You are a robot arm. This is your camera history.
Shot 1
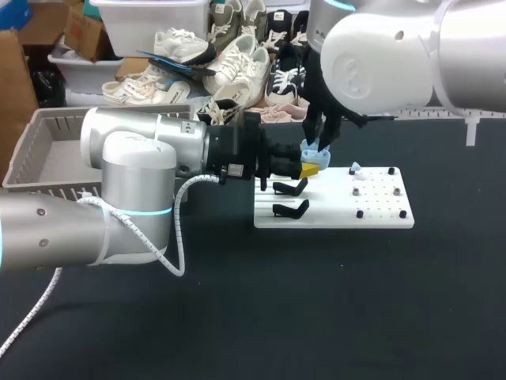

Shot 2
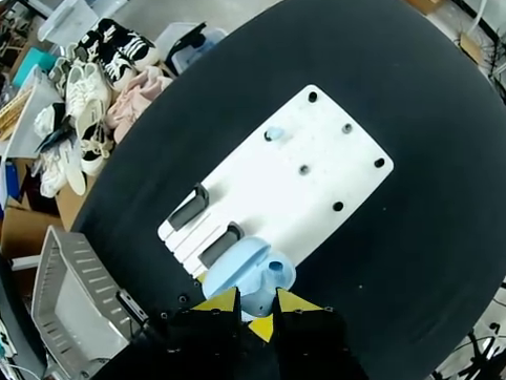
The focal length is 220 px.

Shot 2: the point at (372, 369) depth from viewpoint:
226mm
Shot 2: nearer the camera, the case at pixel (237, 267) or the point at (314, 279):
the case at pixel (237, 267)
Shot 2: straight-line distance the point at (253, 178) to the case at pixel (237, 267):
175mm
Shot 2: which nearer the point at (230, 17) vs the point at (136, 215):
the point at (136, 215)
